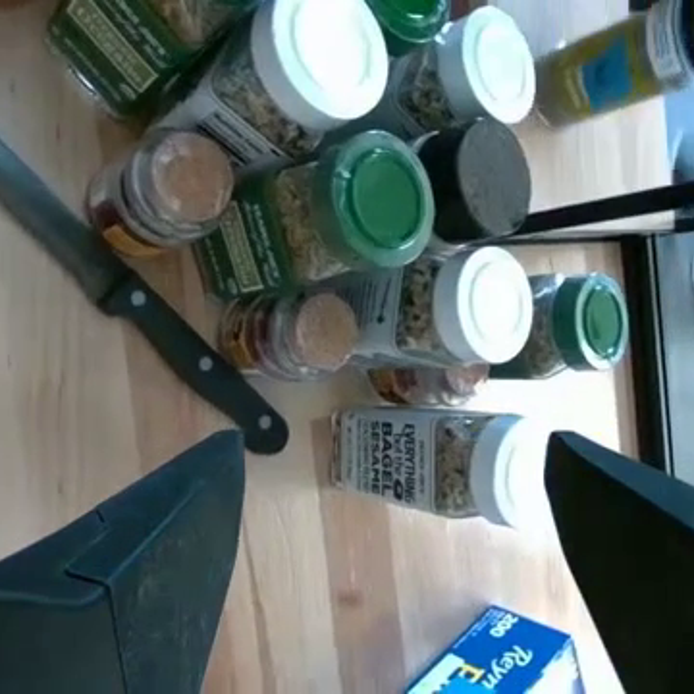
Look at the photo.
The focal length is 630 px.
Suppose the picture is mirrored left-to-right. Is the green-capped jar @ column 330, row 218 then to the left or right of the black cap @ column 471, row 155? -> right
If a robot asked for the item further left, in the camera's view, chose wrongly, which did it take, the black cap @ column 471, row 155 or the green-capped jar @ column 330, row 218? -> the black cap
